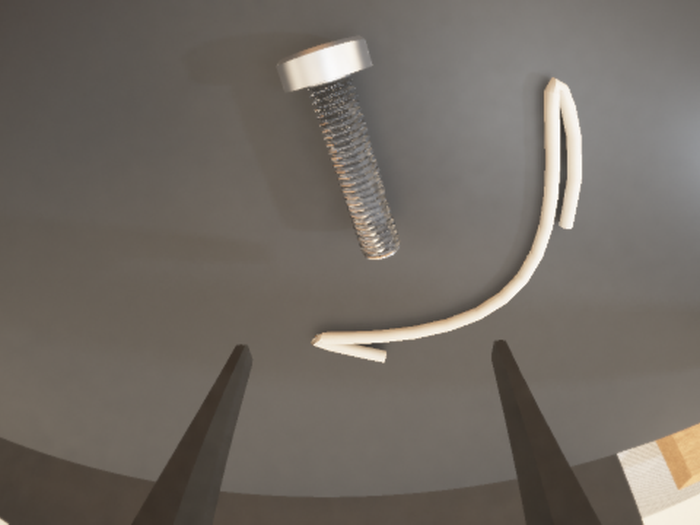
proximity winner point (358,267) vs the bolt @ (346,136):
the bolt @ (346,136)
proximity winner point (686,400) vs point (264,60):
point (264,60)
proximity winner point (658,337) vs point (355,457):
point (658,337)
sensor-to-point (639,271) distance:
161 mm
distance the bolt @ (346,136) to point (264,60):
47 mm
point (88,139) depth value:
146 mm
